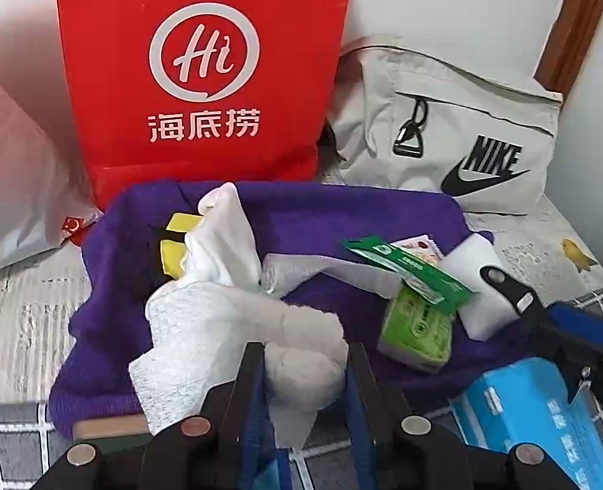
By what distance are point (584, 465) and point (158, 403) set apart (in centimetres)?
26.9

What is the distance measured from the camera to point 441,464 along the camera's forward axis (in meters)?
0.062

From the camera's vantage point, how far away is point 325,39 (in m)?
0.279

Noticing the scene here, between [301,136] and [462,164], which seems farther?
[462,164]

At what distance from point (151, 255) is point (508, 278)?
0.267m

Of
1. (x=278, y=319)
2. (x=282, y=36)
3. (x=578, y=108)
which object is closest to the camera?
(x=278, y=319)

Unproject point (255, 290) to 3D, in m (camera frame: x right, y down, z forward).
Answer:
(-0.031, 0.031, 0.255)

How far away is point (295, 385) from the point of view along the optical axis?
114 mm

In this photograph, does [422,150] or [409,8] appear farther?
[409,8]

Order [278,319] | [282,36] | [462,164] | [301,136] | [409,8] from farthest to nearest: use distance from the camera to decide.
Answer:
1. [409,8]
2. [462,164]
3. [301,136]
4. [282,36]
5. [278,319]

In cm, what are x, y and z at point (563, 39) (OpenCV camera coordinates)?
(46.1, -37.0, 47.8)

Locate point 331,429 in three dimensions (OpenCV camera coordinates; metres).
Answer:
(0.020, 0.125, 0.235)

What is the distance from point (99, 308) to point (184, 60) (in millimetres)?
193

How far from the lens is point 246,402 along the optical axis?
0.087m

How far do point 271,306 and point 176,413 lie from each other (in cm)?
5.2

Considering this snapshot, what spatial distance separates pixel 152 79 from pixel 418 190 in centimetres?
28.3

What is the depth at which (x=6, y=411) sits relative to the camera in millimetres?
178

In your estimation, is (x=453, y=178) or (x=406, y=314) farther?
(x=453, y=178)

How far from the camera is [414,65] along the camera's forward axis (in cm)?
34.4

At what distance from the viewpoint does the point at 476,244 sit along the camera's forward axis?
31.1cm

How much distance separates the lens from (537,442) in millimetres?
188

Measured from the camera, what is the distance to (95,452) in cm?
6.3

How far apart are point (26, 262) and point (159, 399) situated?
26.6 cm
